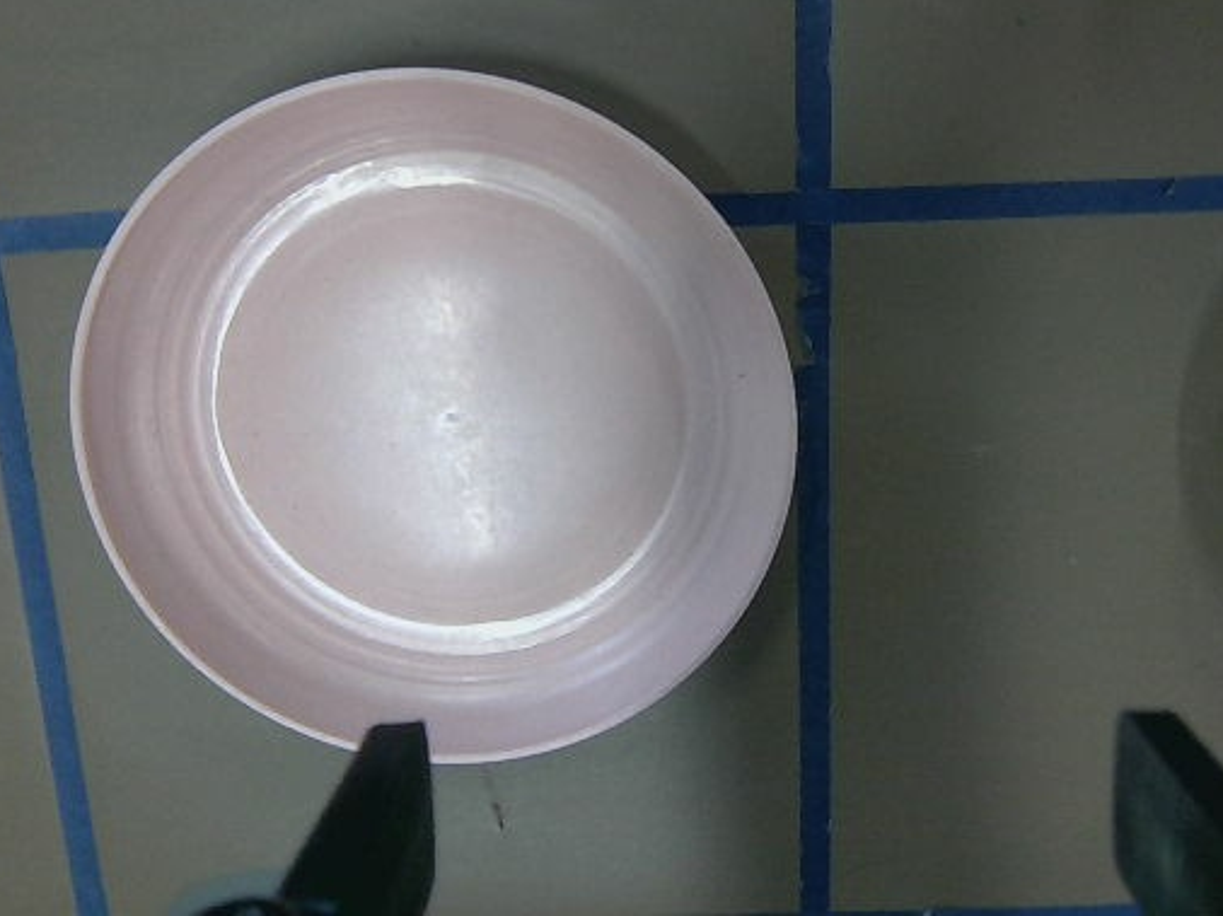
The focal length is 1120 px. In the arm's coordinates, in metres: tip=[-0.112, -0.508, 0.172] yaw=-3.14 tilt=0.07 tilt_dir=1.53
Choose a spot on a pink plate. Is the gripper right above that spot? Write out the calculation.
Pink plate: at (431, 445)
Where the gripper would land: (725, 423)
Error right in the image ~ -0.088 m
Error up in the image ~ -0.005 m
Image right, in the arm's axes = (cos(yaw), sin(yaw)) = (cos(-3.14), sin(-3.14)) = (-1.000, -0.002)
Image up, in the arm's axes = (-sin(yaw), cos(yaw)) = (0.002, -1.000)
Move = error right * image right + error up * image up = -0.088 * (-1.000, -0.002) + (-0.005) * (0.002, -1.000) = (0.088, 0.005) m
New position = tip + move = (-0.112, -0.508) + (0.088, 0.005) = (-0.024, -0.503) m
Distance to move = sqrt(0.088**2 + 0.005**2) = 0.088 m
Lined up (within 0.02 m)? 0.088 >= 0.02, so no
